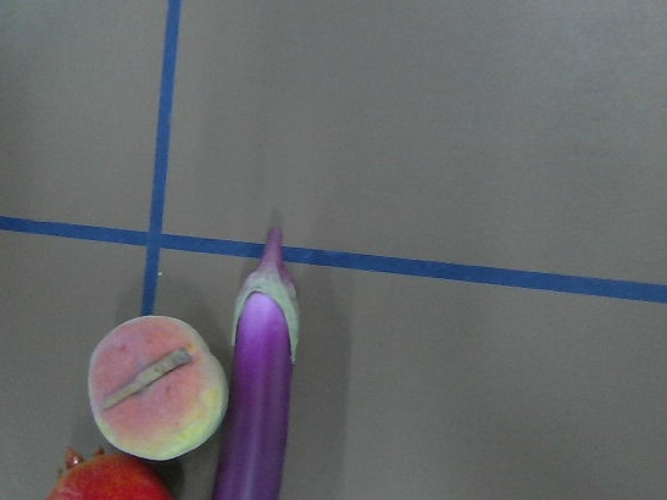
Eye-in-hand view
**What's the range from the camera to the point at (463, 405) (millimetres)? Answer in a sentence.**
The camera is separated from the point at (463, 405) by 334 millimetres.

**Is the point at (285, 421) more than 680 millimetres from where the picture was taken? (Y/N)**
N

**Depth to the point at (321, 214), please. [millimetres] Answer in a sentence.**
The depth of the point at (321, 214) is 357 millimetres.

